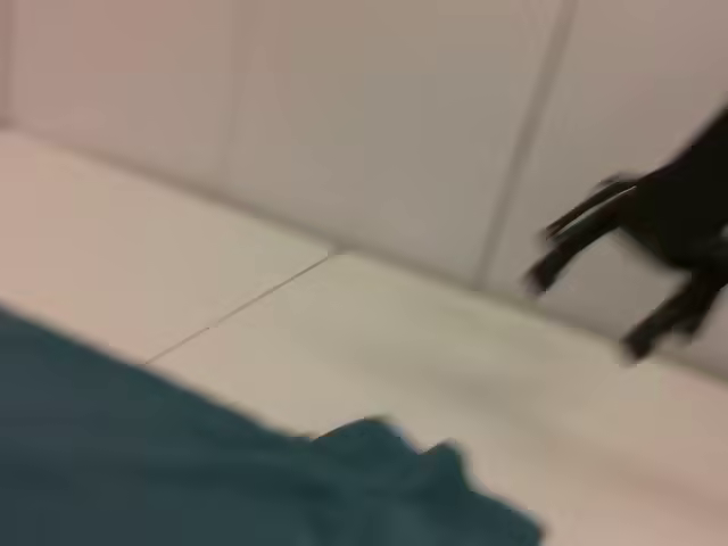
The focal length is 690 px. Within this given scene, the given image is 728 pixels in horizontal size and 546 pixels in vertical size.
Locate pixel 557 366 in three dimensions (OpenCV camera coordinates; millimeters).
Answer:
(193, 87, 666)

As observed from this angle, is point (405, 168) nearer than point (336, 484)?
No

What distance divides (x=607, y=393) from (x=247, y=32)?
0.60 meters

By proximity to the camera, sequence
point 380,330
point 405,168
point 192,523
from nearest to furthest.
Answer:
point 192,523, point 380,330, point 405,168

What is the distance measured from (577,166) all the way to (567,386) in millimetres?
256

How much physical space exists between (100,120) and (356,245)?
0.45 meters

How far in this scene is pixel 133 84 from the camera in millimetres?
971

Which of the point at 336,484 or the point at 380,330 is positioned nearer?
the point at 336,484

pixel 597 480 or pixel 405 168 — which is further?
pixel 405 168

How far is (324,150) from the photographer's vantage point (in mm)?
880

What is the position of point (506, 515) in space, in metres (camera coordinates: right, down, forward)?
(0.098, 0.157, 0.457)

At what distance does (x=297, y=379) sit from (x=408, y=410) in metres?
0.09

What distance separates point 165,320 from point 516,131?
16.99 inches

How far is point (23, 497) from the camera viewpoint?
0.40 metres

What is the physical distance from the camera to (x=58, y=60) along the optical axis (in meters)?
1.01

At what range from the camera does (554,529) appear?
46.3 cm

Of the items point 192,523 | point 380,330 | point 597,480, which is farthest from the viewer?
point 380,330

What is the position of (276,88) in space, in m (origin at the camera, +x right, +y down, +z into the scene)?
(-0.100, -0.239, 0.880)

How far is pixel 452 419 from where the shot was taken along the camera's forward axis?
1.820ft

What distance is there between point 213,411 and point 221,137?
0.53 m

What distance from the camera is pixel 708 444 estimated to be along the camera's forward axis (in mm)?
593

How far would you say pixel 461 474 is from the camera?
1.582 feet

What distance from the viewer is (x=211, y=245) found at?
768 mm
